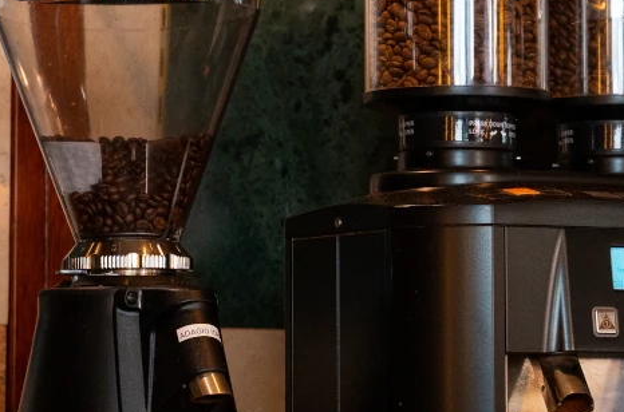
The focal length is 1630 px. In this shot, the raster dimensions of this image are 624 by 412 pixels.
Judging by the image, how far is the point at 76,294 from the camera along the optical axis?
1503 millimetres

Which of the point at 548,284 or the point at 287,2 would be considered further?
the point at 287,2

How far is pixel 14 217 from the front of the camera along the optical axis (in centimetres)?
194

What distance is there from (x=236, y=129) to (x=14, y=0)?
0.52m

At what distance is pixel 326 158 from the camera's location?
6.95 ft

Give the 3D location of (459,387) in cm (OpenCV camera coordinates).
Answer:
(13, 17, 151)

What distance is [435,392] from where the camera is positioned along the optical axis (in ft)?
4.97

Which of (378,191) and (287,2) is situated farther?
(287,2)

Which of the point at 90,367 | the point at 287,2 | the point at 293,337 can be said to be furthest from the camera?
the point at 287,2

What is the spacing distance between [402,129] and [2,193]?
52 cm

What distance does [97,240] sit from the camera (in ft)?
5.18

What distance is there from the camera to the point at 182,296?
1495 mm

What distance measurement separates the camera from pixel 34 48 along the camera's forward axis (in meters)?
1.62

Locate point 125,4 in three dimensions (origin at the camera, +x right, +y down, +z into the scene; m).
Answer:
(-0.18, -0.20, 1.57)

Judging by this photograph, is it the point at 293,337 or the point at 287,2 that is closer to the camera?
the point at 293,337

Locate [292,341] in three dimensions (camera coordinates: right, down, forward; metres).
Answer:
(-0.02, 0.15, 1.76)

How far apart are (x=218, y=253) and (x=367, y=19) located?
1.44 ft

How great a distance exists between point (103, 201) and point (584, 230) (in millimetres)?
461

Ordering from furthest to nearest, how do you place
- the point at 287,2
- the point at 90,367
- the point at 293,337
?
the point at 287,2 > the point at 293,337 > the point at 90,367

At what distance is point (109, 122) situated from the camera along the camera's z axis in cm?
158

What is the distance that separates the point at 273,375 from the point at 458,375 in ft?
1.98

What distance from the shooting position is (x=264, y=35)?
82.4 inches

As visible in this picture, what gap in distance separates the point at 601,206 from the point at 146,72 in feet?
1.49
